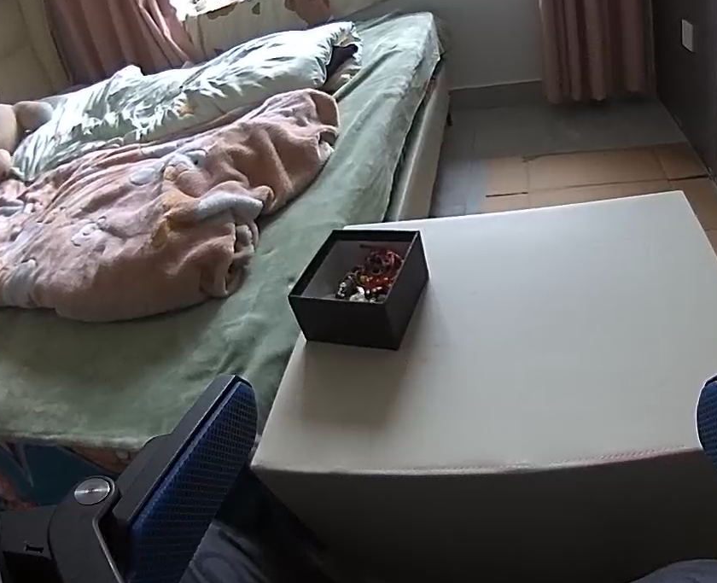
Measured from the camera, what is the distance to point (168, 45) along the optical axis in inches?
79.30

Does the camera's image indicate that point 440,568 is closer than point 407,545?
No

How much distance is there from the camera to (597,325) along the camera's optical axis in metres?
0.443

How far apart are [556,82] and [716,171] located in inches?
28.65

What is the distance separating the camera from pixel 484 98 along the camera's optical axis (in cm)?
196.6

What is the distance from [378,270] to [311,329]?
9.2cm

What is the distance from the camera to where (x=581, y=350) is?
43.0 centimetres

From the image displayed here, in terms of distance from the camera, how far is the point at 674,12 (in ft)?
4.188

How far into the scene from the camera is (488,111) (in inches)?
76.87

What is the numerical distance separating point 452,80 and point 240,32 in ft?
3.045

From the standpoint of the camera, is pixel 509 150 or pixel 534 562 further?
pixel 509 150

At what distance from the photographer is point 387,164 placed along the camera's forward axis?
95.9 cm

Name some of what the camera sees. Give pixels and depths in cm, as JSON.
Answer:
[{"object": "small black box", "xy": [348, 312], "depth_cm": 49.0}, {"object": "white table", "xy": [553, 308], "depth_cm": 48.0}, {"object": "bed", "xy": [195, 342], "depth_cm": 59.0}]

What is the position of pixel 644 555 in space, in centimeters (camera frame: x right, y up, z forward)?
(27.9, -29.0, 44.4)

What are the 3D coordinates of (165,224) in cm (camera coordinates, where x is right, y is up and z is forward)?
(-25.1, 7.8, 64.1)

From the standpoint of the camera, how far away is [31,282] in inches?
27.88

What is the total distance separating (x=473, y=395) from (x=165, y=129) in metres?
1.027

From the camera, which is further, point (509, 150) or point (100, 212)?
point (509, 150)
